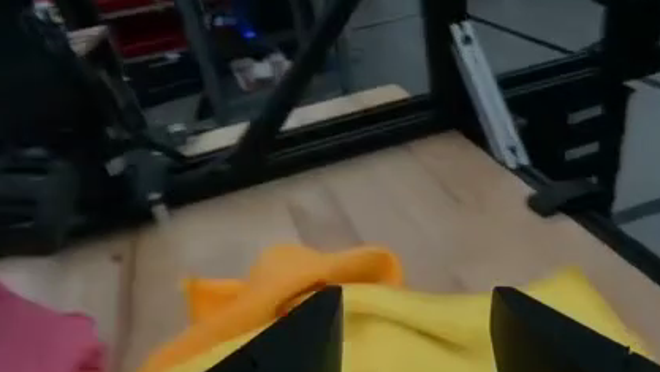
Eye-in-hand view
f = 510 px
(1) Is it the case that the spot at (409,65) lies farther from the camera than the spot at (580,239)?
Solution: yes
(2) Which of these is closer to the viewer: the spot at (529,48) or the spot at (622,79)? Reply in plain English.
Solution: The nearer one is the spot at (622,79).
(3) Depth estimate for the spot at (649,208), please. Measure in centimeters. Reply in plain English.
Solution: I'd estimate 163 centimeters.
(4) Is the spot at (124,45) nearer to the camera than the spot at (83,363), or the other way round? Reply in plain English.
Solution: The spot at (83,363) is the nearer one.
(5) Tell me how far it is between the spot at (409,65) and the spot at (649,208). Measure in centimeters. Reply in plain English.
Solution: Roughly 178 centimeters.
